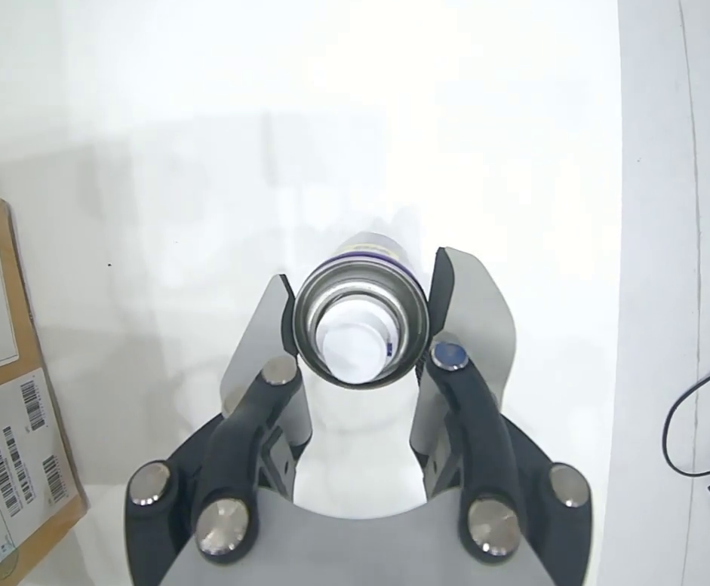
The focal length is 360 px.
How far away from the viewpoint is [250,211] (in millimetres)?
209

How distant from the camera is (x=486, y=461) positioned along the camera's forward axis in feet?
0.226

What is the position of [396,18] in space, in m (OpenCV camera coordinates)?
(0.020, -0.141, 0.175)

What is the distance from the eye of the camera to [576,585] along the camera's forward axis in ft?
0.206

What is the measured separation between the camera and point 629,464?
825 mm

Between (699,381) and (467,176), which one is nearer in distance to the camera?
(467,176)

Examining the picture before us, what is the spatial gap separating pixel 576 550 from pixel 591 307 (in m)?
0.168

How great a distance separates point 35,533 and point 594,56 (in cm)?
43.5

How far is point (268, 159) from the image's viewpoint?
0.200 meters

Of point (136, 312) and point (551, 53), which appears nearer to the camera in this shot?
point (551, 53)

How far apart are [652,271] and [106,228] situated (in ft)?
3.040

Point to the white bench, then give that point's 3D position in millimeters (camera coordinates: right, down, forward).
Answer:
(281, 50), at (-41, -128, 185)

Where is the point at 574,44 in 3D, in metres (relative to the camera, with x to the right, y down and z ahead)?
(0.113, -0.127, 0.168)

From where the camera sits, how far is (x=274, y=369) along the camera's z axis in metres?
0.087

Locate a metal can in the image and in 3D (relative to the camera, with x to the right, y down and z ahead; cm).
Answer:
(361, 335), at (0.1, 1.1, 8.8)

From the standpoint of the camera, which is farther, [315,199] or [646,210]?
[646,210]

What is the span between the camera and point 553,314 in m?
0.204

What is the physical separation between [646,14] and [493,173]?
2.827ft

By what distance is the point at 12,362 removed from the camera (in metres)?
0.229
